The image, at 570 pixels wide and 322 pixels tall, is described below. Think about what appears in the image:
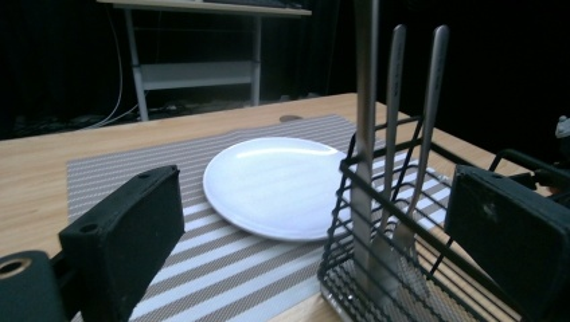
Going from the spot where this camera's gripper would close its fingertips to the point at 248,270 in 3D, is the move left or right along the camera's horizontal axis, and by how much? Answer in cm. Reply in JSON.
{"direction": "left", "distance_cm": 4.2}

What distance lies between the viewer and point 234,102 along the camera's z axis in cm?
224.2

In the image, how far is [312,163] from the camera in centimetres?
40.8

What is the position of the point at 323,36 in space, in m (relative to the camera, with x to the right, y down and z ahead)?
(0.315, -1.041, 2.428)

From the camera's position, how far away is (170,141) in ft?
1.416

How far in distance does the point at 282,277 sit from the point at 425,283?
0.121 metres

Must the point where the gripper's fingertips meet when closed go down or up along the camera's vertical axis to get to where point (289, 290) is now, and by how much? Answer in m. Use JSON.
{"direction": "down", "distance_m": 0.100}

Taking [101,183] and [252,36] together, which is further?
[252,36]

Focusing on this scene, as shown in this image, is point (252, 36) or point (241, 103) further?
point (241, 103)

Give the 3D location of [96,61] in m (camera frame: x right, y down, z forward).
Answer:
(-1.092, -0.581, 1.670)

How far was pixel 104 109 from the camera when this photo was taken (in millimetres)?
1808

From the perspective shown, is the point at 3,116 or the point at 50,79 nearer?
the point at 3,116

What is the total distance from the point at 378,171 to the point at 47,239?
0.383 m

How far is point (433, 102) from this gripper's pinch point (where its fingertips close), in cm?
12.8

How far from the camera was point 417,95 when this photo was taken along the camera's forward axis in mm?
1416

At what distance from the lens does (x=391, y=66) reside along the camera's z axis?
16.7cm

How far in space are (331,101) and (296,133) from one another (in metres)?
0.198

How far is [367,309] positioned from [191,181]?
0.241 m

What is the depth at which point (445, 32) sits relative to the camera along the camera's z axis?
0.594 feet

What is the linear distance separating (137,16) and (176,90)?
52.4cm

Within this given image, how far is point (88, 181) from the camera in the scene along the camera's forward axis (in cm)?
33.4

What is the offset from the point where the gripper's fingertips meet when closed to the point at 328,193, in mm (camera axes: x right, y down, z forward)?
(43, 32, 240)

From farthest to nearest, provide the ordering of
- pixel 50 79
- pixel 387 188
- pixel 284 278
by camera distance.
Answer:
pixel 50 79
pixel 284 278
pixel 387 188

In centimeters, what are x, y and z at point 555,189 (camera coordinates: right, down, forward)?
(32.7, 3.4, 35.1)

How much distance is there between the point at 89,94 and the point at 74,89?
75 mm

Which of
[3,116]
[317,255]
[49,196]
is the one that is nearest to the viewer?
[317,255]

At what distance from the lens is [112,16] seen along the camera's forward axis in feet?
5.254
